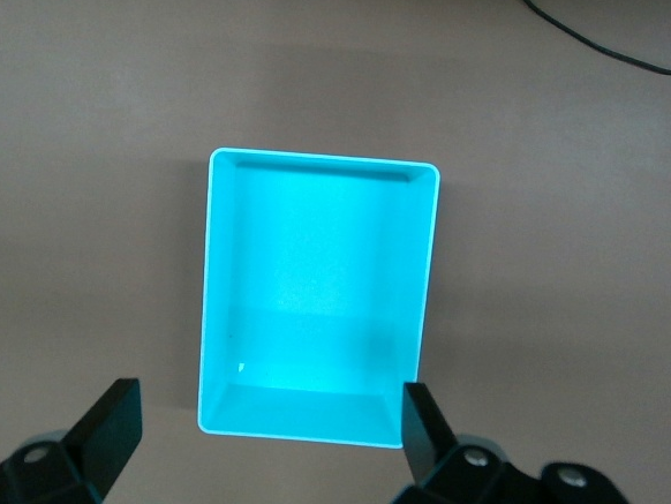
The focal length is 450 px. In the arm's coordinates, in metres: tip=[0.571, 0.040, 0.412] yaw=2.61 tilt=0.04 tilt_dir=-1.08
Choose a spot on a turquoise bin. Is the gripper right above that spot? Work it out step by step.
Turquoise bin: pixel (318, 243)
Where the gripper would land: (304, 244)
Offset right in the picture ≈ 0.017 m
Offset up in the picture ≈ 0.000 m
Picture right, in the arm's axes = (cos(yaw), sin(yaw)) = (cos(2.61), sin(2.61)) = (-0.862, 0.507)
Picture up, in the arm's axes = (-sin(yaw), cos(yaw)) = (-0.507, -0.862)
Move = offset right × picture right + offset up × picture up = 0.017 × (-0.862, 0.507) + 0.000 × (-0.507, -0.862) = (-0.015, 0.009) m
New position = tip + move = (0.571, 0.040) + (-0.015, 0.009) = (0.556, 0.049) m
Length of the move = √((-0.015)² + 0.009²) = 0.017 m
Lined up (within 0.02 m)? 0.017 < 0.02, so yes
